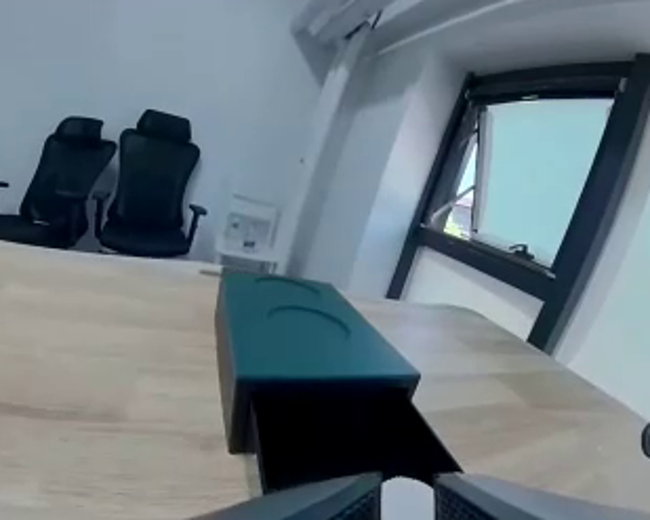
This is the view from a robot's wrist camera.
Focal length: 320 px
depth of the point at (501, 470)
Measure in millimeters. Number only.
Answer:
224
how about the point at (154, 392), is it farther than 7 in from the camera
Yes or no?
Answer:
Yes.
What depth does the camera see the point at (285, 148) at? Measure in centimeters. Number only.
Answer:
247.1
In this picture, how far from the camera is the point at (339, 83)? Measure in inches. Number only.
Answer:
78.1
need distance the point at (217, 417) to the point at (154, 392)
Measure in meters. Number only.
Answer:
0.063
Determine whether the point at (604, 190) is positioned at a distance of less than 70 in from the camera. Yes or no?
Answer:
Yes.
